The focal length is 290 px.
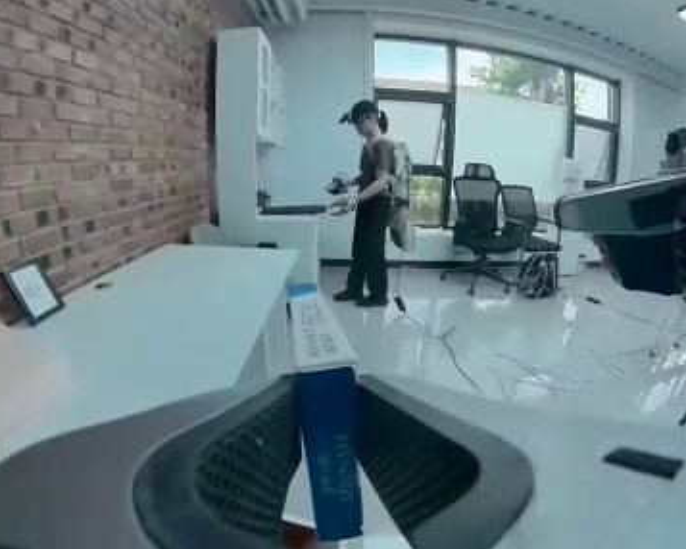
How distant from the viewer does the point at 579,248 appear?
2.97 m

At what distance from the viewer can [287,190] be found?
2.67 metres

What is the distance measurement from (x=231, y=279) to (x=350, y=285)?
1.51 metres

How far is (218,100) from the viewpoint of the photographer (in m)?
1.36

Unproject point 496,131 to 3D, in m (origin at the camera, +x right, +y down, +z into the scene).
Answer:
(1.772, -1.573, 2.833)

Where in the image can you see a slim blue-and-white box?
(329,423)

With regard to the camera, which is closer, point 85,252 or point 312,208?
point 85,252

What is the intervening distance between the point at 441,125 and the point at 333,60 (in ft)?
4.40

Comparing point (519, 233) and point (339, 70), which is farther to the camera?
point (519, 233)

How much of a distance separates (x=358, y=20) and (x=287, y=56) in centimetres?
78.9

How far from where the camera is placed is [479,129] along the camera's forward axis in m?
2.82

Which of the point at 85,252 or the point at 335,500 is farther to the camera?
the point at 85,252

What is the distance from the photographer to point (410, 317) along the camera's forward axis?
2.13 metres

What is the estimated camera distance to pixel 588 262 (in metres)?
3.15

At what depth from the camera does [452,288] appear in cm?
262.9

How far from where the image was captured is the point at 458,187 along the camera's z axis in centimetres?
275.7

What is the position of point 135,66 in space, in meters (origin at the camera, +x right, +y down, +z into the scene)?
(-0.766, -0.753, 0.743)

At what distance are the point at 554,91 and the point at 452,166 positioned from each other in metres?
1.72
